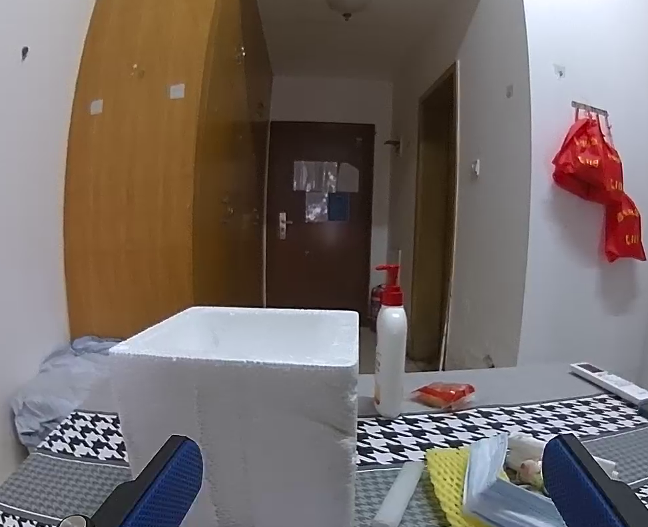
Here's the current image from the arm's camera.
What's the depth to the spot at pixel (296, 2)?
95.9 inches
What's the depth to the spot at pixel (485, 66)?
70.4 inches
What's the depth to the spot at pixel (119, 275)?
58.2 inches
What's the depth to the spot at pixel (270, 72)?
142.4 inches
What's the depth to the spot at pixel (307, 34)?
116.5 inches
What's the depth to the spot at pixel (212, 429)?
10.0 inches
